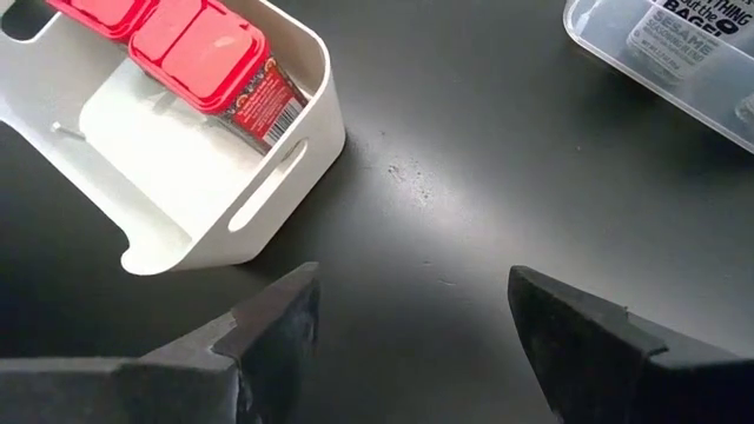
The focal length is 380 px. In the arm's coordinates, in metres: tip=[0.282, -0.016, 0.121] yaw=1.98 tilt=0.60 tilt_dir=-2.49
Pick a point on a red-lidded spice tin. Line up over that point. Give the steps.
Red-lidded spice tin: at (113, 17)
Spot straight below the gripper: (432, 289)
Gap right in the image ≈ -0.156 m
Gap up in the image ≈ 0.134 m
Image right, in the arm's axes = (cos(yaw), sin(yaw)) = (cos(1.98), sin(1.98)) = (-0.398, 0.917)
Image up, in the arm's axes = (-sin(yaw), cos(yaw)) = (-0.917, -0.398)
Move = gap right · image right + gap up · image up = -0.156 · (-0.398, 0.917) + 0.134 · (-0.917, -0.398) = (-0.061, -0.196) m
Goal = tip + move = (0.282, -0.016) + (-0.061, -0.196) = (0.221, -0.212) m
Length of the move = √((-0.061)² + (-0.196)²) = 0.205 m
Lined up before moving (within 0.02 m)? 0.205 ≥ 0.02, so no
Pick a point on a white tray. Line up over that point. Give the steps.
White tray: at (200, 198)
Spot straight below the gripper: (432, 289)
Gap right in the image ≈ -0.154 m
Gap up in the image ≈ 0.060 m
Image right, in the arm's axes = (cos(yaw), sin(yaw)) = (cos(1.98), sin(1.98)) = (-0.398, 0.917)
Image up, in the arm's axes = (-sin(yaw), cos(yaw)) = (-0.917, -0.398)
Move = gap right · image right + gap up · image up = -0.154 · (-0.398, 0.917) + 0.060 · (-0.917, -0.398) = (0.006, -0.165) m
Goal = tip + move = (0.282, -0.016) + (0.006, -0.165) = (0.288, -0.181) m
Length of the move = √(0.006² + (-0.165)²) = 0.165 m
Lined up before moving (within 0.02 m)? 0.165 ≥ 0.02, so no
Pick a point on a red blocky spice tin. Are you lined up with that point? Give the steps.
Red blocky spice tin: at (213, 63)
Spot straight below the gripper: (432, 289)
Gap right in the image ≈ -0.096 m
Gap up in the image ≈ 0.100 m
Image right, in the arm's axes = (cos(yaw), sin(yaw)) = (cos(1.98), sin(1.98)) = (-0.398, 0.917)
Image up, in the arm's axes = (-sin(yaw), cos(yaw)) = (-0.917, -0.398)
Move = gap right · image right + gap up · image up = -0.096 · (-0.398, 0.917) + 0.100 · (-0.917, -0.398) = (-0.053, -0.128) m
Goal = tip + move = (0.282, -0.016) + (-0.053, -0.128) = (0.229, -0.144) m
Length of the move = √((-0.053)² + (-0.128)²) = 0.139 m
Lined up (within 0.02 m)? 0.139 ≥ 0.02, so no
